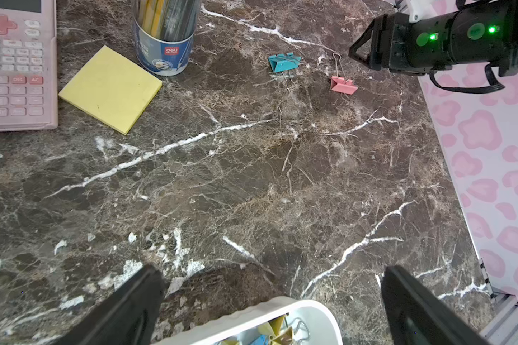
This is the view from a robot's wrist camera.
Q1. The pencil tube at (161, 9) - up or down from the gripper's centerline in the wrist image?
Options: down | up
A1. up

Q2. my fingertips and the pink clip at (343, 85): how far apart?
Options: 40.2 centimetres | 69.2 centimetres | 23.3 centimetres
A2. 40.2 centimetres

Q3. If I wanted my jaws lined up with the pencil tube at (161, 9), how far would I slide sideways?
Options: 10.2 centimetres right | 10.2 centimetres left
A3. 10.2 centimetres left

Q4. You're looking through the wrist camera. How would you move to aim straight at the blue clip at (283, 62), in cm?
A4. 1.9 centimetres right and 1.8 centimetres up

Q5. What's the remaining forward stroke to the blue clip at (283, 62)?
Options: 66.5 centimetres | 34.4 centimetres | 9.2 centimetres | 17.8 centimetres
A5. 34.4 centimetres

Q6. Distance from the jaw tips to the pencil tube at (161, 9) along the approach axis?
Options: 11.6 centimetres | 4.3 centimetres | 19.0 centimetres | 7.0 centimetres
A6. 19.0 centimetres

